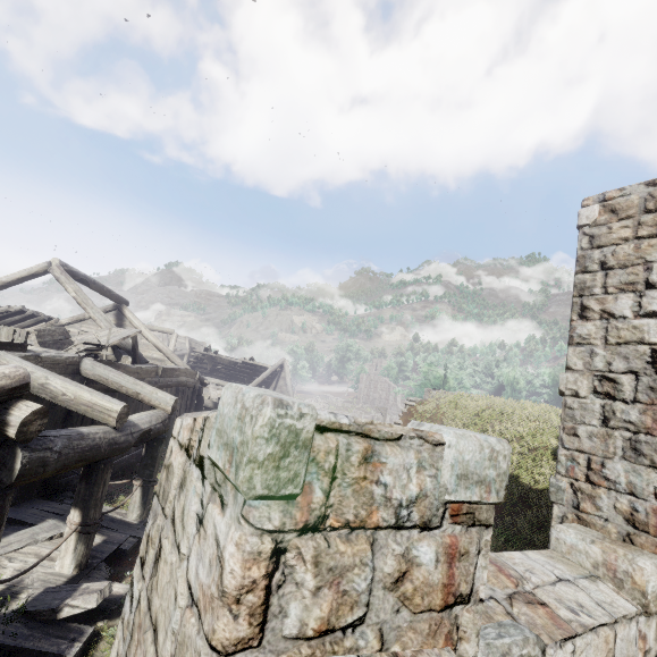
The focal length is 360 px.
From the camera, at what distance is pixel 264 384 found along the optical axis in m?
34.2

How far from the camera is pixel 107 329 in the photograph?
12331 millimetres

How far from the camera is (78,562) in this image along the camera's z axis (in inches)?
225

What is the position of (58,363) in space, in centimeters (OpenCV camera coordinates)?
(-581, 76, 769)

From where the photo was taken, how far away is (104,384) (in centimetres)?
838

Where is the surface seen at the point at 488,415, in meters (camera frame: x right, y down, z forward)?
(5.13, 2.82, 11.86)

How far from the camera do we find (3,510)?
3968 mm

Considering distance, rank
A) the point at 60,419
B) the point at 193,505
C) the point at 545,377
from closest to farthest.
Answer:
1. the point at 193,505
2. the point at 60,419
3. the point at 545,377

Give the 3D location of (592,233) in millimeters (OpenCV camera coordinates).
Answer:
(3587, -1292, 4997)

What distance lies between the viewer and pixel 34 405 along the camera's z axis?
13.8ft

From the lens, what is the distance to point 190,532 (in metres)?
1.47

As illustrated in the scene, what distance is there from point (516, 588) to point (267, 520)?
2.90m

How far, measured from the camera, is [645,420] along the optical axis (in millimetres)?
4078

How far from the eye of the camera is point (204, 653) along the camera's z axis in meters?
1.10

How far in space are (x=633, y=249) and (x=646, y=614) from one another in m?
3.85

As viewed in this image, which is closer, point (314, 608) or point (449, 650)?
point (314, 608)

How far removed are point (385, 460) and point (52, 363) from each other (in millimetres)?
8580

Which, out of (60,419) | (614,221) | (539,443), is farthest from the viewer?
(539,443)

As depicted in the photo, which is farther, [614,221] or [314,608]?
[614,221]

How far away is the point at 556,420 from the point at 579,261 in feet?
24.1

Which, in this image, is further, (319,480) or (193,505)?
(193,505)

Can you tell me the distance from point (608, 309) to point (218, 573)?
528 cm

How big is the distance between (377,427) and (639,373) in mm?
4368
